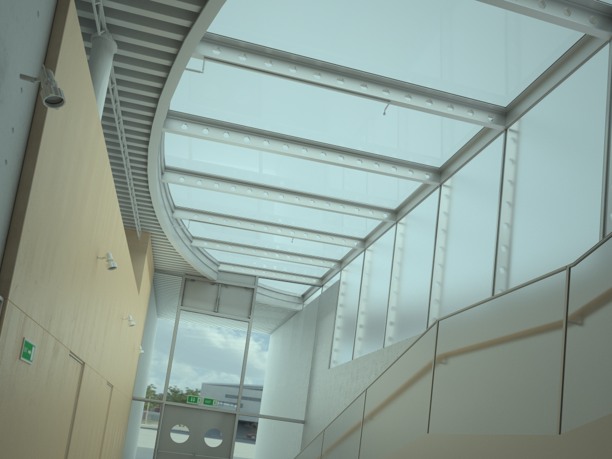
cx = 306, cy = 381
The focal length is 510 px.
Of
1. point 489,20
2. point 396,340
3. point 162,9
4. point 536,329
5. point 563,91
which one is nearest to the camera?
point 536,329

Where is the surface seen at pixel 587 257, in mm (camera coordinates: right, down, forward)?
(1596, -703, 2875)

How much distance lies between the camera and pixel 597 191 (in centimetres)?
502

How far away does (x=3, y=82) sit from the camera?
8.69 ft

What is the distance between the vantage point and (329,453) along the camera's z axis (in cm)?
685

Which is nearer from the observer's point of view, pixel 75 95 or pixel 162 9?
pixel 75 95

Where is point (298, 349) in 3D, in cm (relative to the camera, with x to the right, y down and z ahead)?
(-22, -91, 1463)

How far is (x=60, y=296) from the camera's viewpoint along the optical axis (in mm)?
4225

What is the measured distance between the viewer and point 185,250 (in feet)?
39.5

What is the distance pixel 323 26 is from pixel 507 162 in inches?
113

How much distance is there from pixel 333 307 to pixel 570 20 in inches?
346

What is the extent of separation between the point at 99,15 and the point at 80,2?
0.88 feet

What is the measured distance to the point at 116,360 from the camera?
339 inches

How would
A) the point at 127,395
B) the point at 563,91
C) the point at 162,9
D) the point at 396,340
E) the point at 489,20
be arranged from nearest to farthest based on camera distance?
1. the point at 162,9
2. the point at 489,20
3. the point at 563,91
4. the point at 396,340
5. the point at 127,395

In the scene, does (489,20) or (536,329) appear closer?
(536,329)

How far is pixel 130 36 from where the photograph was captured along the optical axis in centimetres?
520

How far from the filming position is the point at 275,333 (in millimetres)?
14503

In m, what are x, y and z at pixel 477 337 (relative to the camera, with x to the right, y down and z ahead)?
(1.29, -0.33, 3.82)

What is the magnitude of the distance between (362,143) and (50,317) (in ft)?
18.6

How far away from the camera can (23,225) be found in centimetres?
307

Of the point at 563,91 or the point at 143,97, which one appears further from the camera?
the point at 143,97

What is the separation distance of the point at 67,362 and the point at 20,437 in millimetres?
1322

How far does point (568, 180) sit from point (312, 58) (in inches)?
128
